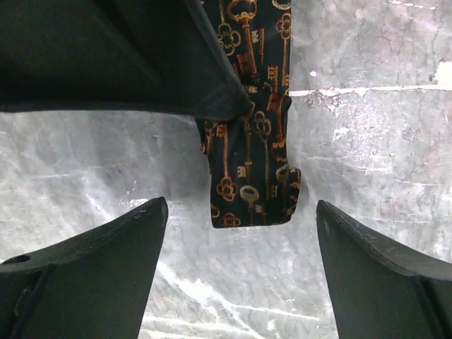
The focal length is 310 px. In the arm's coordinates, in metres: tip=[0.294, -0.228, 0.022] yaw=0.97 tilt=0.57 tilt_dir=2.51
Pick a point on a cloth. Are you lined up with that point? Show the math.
Cloth: pixel (255, 179)
Where the gripper would land: (240, 207)
Offset right in the image ≈ 0.006 m
Offset up in the image ≈ 0.015 m
Image right, in the arm's axes = (cos(yaw), sin(yaw)) = (cos(0.97), sin(0.97)) = (0.565, 0.825)
Image up, in the arm's axes = (-sin(yaw), cos(yaw)) = (-0.825, 0.565)
Move = offset right × image right + offset up × image up = 0.006 × (0.565, 0.825) + 0.015 × (-0.825, 0.565) = (-0.009, 0.013) m
Goal = tip + move = (0.294, -0.228) + (-0.009, 0.013) = (0.285, -0.215) m
Length of the move = √((-0.009)² + 0.013²) = 0.016 m
Lined up (within 0.02 m)? 0.016 < 0.02, so yes
